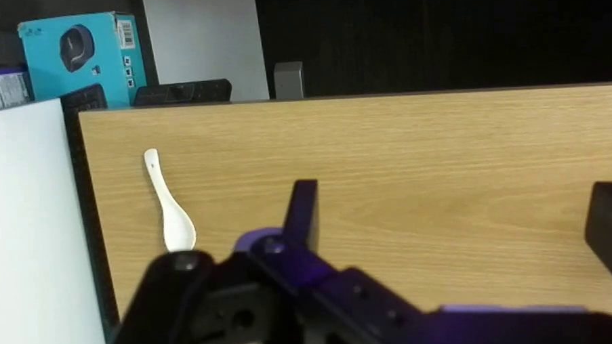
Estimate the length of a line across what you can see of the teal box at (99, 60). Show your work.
Physical size ~ 17.7 cm
Edges: (28, 68), (142, 56)
Size in the image = sqrt((142 - 28)**2 + (68 - 56)**2) = 115 px
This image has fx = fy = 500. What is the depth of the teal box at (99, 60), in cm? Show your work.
Depth = focal length * physical size / size in the image = 500 * 17.7 / 115 = 77.0 cm
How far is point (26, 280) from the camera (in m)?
0.631
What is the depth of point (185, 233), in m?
0.635
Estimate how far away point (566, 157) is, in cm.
54.7
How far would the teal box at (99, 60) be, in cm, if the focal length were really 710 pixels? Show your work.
Depth = focal length * physical size / size in the image = 710 * 17.7 / 115 = 109.3 cm
